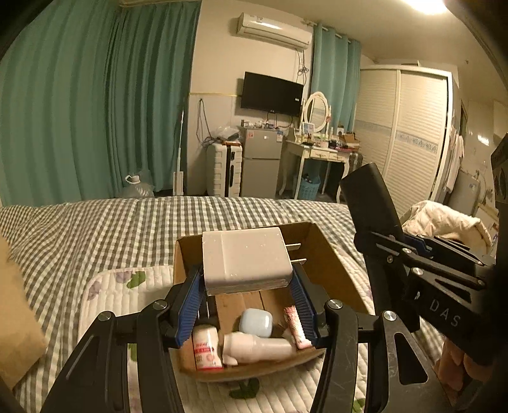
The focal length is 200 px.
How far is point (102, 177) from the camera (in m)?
1.560
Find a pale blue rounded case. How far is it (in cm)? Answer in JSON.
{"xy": [256, 322], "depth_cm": 25.6}
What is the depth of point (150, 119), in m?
1.721
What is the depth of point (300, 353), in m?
0.152
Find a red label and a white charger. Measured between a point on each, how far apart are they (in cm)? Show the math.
Red label: at (206, 348), depth ≈ 20.8 cm
White charger: at (246, 259), depth ≈ 11.0 cm
Gap across the image ≈ 15.3 cm
Depth gap = 20.8 - 11.0 = 9.8 cm
Straight-line distance = √(gap across the image² + depth gap²) = √(15.3² + 9.8²) = 18.2 cm
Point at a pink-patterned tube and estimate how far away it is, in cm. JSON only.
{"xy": [295, 327], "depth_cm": 23.3}
